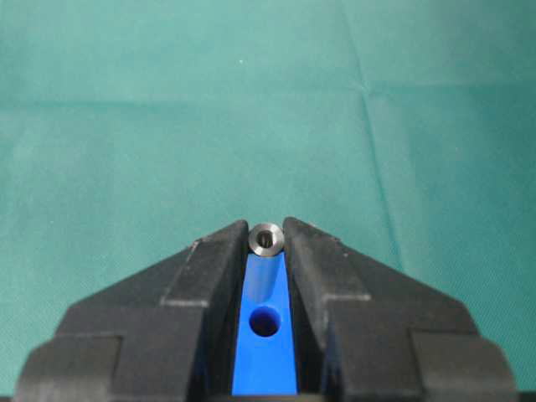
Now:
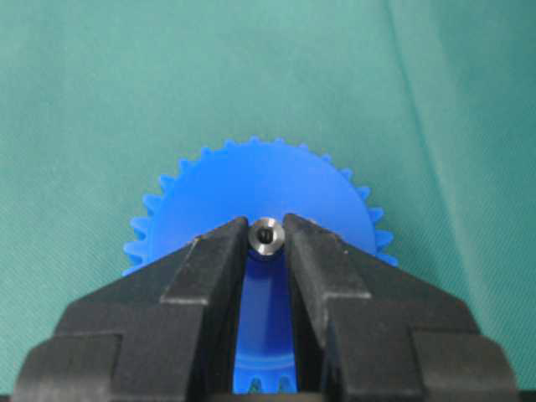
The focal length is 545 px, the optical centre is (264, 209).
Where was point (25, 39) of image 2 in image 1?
[84, 152]
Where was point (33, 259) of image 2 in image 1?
hidden
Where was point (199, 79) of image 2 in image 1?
[218, 187]
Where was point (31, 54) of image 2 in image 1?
[88, 163]
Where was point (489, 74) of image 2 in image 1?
[448, 187]
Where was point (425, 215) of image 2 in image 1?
hidden
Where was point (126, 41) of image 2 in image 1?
[162, 155]
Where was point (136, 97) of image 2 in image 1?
[169, 201]
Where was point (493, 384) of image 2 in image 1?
on the gripper
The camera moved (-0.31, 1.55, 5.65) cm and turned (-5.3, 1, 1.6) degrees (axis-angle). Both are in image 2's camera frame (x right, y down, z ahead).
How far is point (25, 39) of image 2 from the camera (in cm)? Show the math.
Same point in image 1: (84, 152)
Lens distortion: small
With the camera's turn undone = (84, 152) rotated by (5.3, -1, -1.6) degrees = (69, 105)
Shift in y = 105 − 39 = 66 px
Pixels from centre = 105 − 209 = -104 px
Depth = (focal length × move down − pixels from centre × move ahead) ÷ shift = (545 × 1.55 − (-104) × 5.65) ÷ 66 = (844.75 − (-587.6)) ÷ 66 = 1432.35 ÷ 66 = 21.7 cm
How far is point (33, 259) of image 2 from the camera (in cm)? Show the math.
Same point in image 1: hidden, so can't triangulate
Depth by eye ≈ 18.8 cm
